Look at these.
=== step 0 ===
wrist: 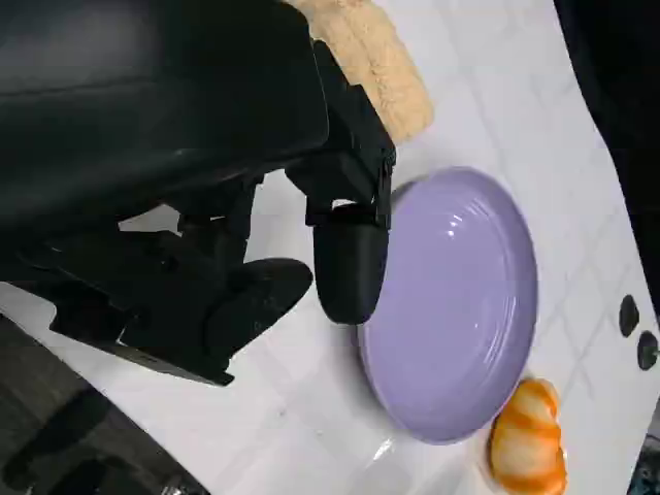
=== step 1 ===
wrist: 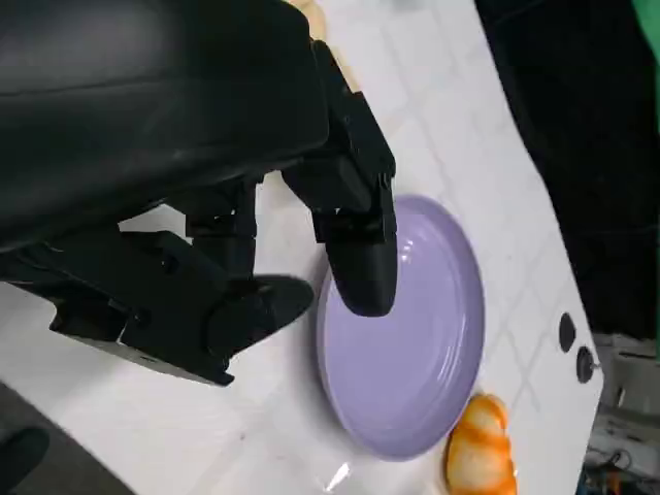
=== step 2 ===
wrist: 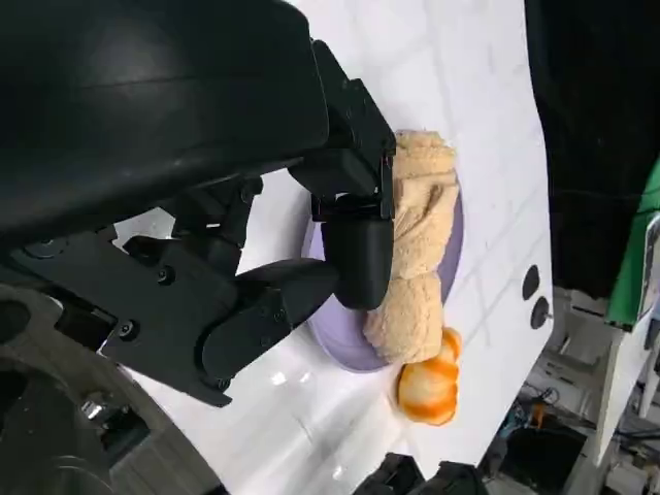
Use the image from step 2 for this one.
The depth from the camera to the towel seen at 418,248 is 296 millimetres.
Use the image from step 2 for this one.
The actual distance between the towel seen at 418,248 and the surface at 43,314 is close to 834 millimetres.
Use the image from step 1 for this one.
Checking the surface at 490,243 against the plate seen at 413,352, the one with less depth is the plate seen at 413,352.
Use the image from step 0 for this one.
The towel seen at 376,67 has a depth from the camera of 206 millimetres.
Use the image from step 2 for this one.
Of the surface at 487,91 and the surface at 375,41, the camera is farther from the surface at 487,91.
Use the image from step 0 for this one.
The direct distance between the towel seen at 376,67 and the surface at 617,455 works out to 609 millimetres.
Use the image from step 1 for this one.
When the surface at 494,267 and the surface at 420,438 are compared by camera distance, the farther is the surface at 494,267.
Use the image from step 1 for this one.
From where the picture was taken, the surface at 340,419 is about 250 millimetres away.
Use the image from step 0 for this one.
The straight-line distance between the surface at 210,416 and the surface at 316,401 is 67 millimetres.
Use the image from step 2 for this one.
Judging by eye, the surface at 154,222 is 216 millimetres from the camera.
